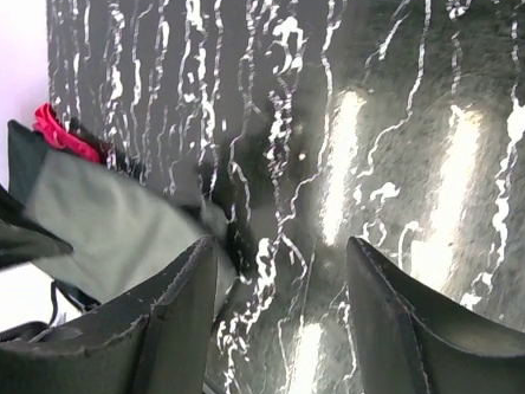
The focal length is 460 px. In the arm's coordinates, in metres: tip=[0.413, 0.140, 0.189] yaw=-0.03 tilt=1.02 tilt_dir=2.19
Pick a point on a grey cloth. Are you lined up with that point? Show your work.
Grey cloth: at (124, 233)
Spot straight below the gripper: (489, 191)
Gap right in the picture ≈ -0.342 m
Gap up in the picture ≈ -0.069 m
Picture right, in the arm's axes = (cos(yaw), sin(yaw)) = (cos(-0.03), sin(-0.03)) = (1.000, -0.030)
Picture up, in the arm's axes = (-sin(yaw), cos(yaw)) = (0.030, 1.000)
Move = gap right × picture right + gap up × picture up = -0.342 × (1.000, -0.030) + (-0.069) × (0.030, 1.000) = (-0.344, -0.059) m
Target = tip + move = (0.413, 0.140) + (-0.344, -0.059) = (0.069, 0.081) m
Distance to move = √((-0.344)² + (-0.059)²) = 0.349 m
Lined up (within 0.02 m)? 0.349 ≥ 0.02, so no
